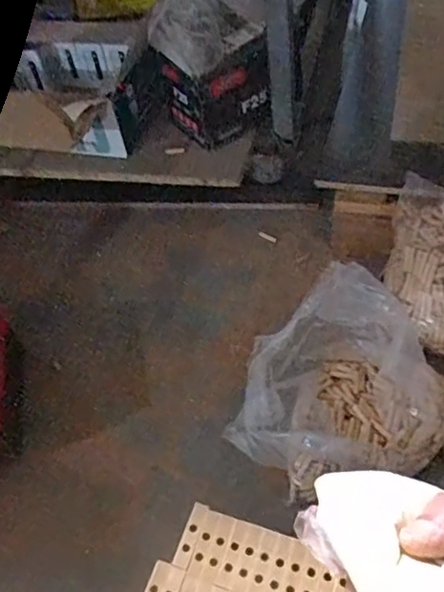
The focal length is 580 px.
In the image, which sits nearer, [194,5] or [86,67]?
[194,5]

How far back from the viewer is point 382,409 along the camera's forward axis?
2.546 ft

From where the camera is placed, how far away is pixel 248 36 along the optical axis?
937 millimetres

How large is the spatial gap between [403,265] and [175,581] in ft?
1.803

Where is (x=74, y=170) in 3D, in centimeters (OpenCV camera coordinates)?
(-26.4, -22.6, 104.0)

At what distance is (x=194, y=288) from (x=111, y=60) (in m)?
0.467

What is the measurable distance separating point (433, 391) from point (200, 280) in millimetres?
480

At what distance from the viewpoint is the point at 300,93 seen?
105.1 centimetres

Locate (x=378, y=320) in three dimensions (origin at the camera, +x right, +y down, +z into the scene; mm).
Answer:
(204, 32, 758)

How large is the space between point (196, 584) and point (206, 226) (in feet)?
2.362

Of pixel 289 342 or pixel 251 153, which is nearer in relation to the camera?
pixel 289 342

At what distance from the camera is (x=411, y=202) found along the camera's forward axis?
3.016 feet

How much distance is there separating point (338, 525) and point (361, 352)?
0.576 meters

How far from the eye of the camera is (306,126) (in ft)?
3.523

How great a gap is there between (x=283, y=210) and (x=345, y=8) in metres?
0.741

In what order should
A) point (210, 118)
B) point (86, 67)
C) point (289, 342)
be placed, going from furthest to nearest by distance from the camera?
point (86, 67) → point (210, 118) → point (289, 342)

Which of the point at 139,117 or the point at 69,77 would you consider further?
the point at 69,77

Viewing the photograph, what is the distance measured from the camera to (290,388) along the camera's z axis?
81.2 centimetres

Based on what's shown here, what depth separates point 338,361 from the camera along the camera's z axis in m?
0.849

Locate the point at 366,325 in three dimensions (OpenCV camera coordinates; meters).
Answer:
(0.189, 0.039, 0.763)

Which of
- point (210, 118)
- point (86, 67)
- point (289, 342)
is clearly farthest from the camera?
point (86, 67)

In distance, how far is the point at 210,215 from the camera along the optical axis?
115.0 cm

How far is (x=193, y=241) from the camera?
3.664 ft
